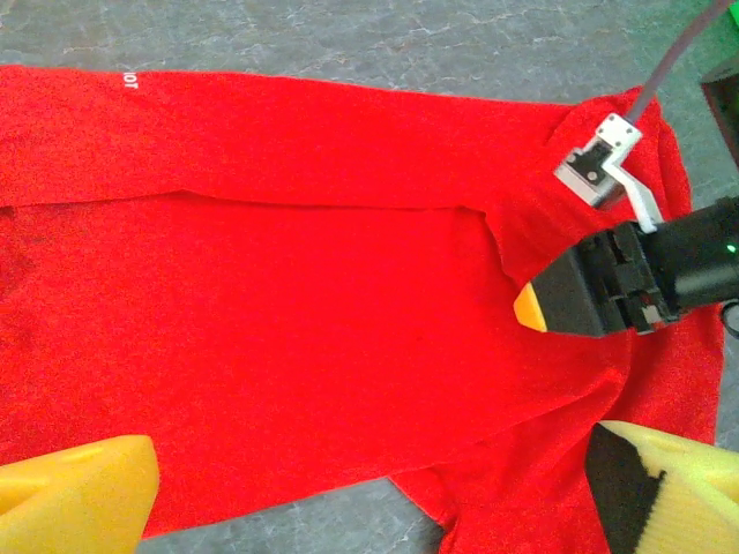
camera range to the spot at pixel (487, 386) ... 33.2 cm.
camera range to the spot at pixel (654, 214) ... 28.2 cm.
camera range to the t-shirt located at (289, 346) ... 31.7 cm.
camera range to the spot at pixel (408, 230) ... 36.1 cm.
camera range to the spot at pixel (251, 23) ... 40.5 cm.
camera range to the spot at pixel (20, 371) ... 28.1 cm.
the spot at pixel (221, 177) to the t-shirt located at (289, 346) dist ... 13.7 cm.
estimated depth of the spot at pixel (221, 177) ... 33.9 cm.
